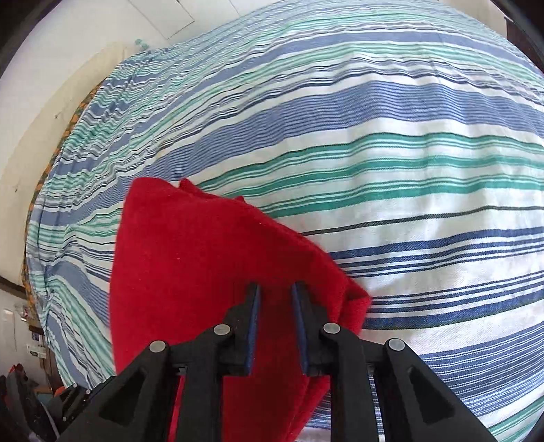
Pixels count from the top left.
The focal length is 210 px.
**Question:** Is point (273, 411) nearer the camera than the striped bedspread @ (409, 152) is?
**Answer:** Yes

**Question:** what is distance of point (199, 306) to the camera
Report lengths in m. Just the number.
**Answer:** 0.107

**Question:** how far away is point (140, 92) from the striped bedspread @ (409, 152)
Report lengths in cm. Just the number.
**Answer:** 104.8

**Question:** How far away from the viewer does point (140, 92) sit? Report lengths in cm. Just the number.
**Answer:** 69.4

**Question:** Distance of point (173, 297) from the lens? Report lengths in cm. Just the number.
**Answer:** 11.1

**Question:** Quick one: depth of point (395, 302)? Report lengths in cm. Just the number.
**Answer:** 8.6

